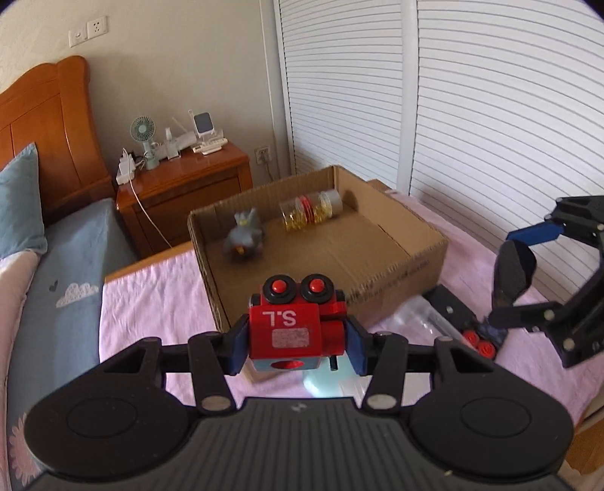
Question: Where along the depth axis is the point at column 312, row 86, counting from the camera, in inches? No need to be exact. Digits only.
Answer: 38

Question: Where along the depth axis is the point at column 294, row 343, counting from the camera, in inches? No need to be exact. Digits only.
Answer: 5

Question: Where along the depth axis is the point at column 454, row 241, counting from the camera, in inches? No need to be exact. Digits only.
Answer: 15

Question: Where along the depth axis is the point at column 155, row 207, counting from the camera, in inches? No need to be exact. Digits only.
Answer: 33

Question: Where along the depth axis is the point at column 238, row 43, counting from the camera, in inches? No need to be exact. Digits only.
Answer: 38

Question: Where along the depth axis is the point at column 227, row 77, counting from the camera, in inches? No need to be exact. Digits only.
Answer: 41

